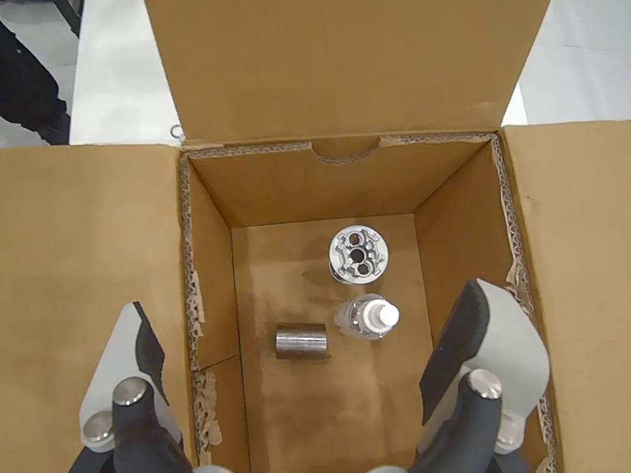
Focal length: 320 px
The span of the short dark steel cylinder from edge to edge is 0.034m.
The nearer to the camera, of the white cap and the short dark steel cylinder, is the white cap.
Tip to tip, the short dark steel cylinder measures about 0.052m.
